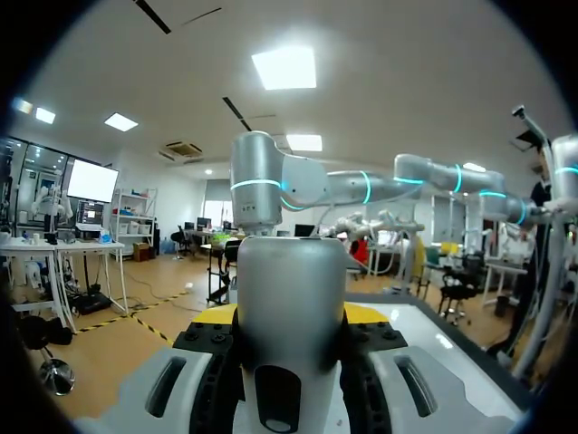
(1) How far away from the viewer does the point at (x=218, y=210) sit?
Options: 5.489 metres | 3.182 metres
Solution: 5.489 metres
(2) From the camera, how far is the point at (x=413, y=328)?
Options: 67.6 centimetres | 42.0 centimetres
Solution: 42.0 centimetres
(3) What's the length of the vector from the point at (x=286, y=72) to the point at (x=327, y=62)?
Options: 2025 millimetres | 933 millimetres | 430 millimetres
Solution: 430 millimetres
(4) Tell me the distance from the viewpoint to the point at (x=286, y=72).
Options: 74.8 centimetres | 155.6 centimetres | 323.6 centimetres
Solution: 155.6 centimetres
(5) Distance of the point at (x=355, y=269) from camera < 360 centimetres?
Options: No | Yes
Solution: Yes
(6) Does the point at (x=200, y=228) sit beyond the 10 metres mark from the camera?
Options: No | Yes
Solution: No
